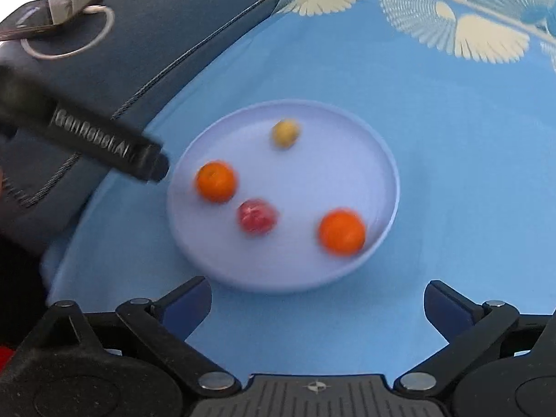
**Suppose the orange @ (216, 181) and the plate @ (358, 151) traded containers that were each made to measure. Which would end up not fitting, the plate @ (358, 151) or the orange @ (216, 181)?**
the plate

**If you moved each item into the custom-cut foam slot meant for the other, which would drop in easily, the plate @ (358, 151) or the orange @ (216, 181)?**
the orange

